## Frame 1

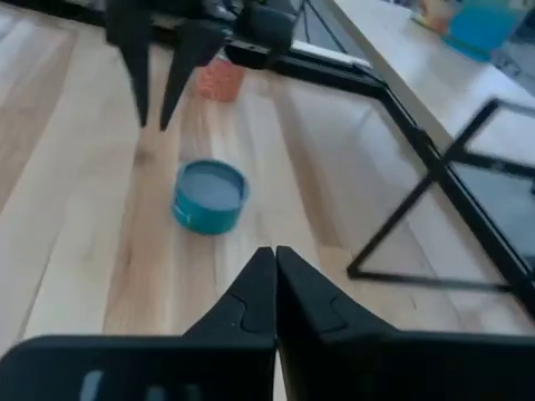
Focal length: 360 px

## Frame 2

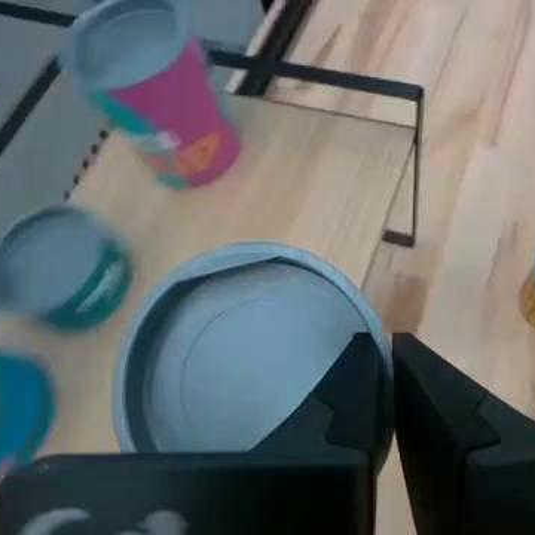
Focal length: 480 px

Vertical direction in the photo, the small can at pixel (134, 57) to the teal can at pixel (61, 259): down.
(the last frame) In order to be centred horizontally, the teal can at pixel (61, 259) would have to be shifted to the right.
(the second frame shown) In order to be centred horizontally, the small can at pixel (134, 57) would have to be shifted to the right.
